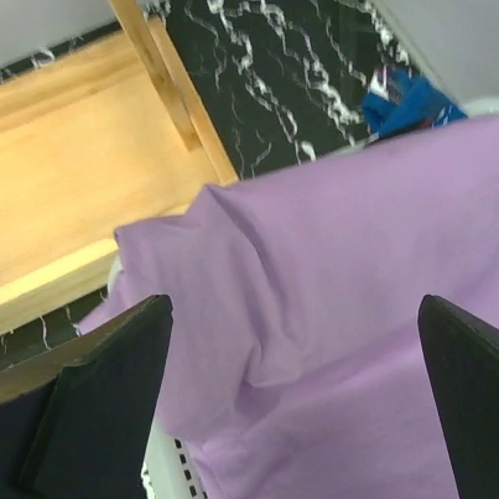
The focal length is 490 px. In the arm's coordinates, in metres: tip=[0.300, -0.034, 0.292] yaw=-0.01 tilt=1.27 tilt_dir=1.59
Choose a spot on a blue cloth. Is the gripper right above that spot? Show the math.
Blue cloth: at (400, 103)
Going straight down, the gripper lands at: (324, 386)
Offset right in the image ~ 0.061 m
Offset up in the image ~ 0.179 m
Image right, in the arm's axes = (cos(yaw), sin(yaw)) = (cos(-0.01), sin(-0.01)) = (1.000, -0.010)
Image up, in the arm's axes = (-sin(yaw), cos(yaw)) = (0.010, 1.000)
Move = offset right * image right + offset up * image up = 0.061 * (1.000, -0.010) + 0.179 * (0.010, 1.000) = (0.063, 0.178) m
Target = tip + move = (0.300, -0.034) + (0.063, 0.178) = (0.363, 0.144) m
Length of the move = sqrt(0.063**2 + 0.178**2) = 0.189 m
Lined up (within 0.02 m)? 0.189 >= 0.02, so no
